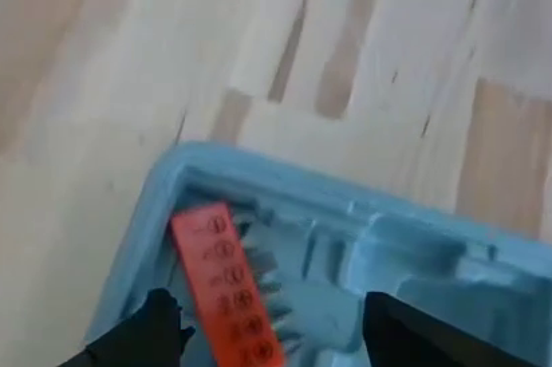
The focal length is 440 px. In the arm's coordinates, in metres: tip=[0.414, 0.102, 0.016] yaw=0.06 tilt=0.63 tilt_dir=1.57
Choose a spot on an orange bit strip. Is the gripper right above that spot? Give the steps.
Orange bit strip: pixel (228, 295)
Spot straight below the gripper: (274, 319)
Error right in the picture ≈ -0.013 m
Error up in the picture ≈ 0.007 m
Picture right, in the arm's axes = (cos(yaw), sin(yaw)) = (cos(0.06), sin(0.06)) = (0.998, 0.060)
Picture up, in the arm's axes = (-sin(yaw), cos(yaw)) = (-0.060, 0.998)
Move = error right * picture right + error up * picture up = -0.013 * (0.998, 0.060) + 0.007 * (-0.060, 0.998) = (-0.013, 0.006) m
New position = tip + move = (0.414, 0.102) + (-0.013, 0.006) = (0.401, 0.108) m
Distance to move = sqrt((-0.013)^2 + 0.006^2) = 0.014 m
Lined up (within 0.02 m)? 0.014 < 0.02, so yes
